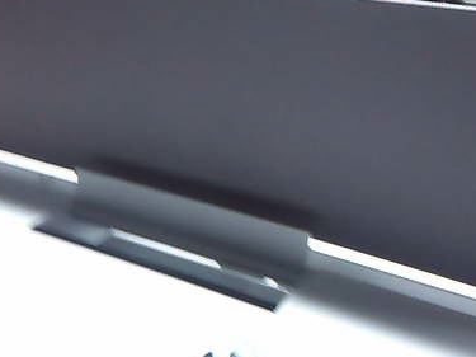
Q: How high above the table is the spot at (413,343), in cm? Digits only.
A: 0.0
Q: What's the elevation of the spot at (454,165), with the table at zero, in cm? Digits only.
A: 17.3
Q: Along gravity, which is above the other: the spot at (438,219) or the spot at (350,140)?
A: spot at (350,140)
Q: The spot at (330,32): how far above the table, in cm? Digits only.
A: 29.8
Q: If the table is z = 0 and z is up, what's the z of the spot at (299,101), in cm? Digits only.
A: 21.0
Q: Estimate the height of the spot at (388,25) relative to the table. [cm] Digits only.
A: 31.3
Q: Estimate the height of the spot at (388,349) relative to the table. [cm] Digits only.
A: 0.0
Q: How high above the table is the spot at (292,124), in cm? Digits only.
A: 18.1
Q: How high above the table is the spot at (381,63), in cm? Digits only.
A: 27.2
